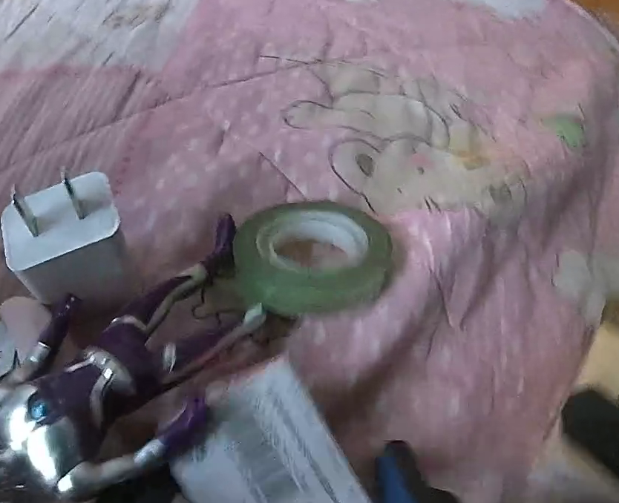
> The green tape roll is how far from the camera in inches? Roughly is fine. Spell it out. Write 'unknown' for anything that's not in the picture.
Six inches
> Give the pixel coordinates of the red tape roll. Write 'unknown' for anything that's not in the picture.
unknown
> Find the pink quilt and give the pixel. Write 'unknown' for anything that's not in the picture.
(462, 73)
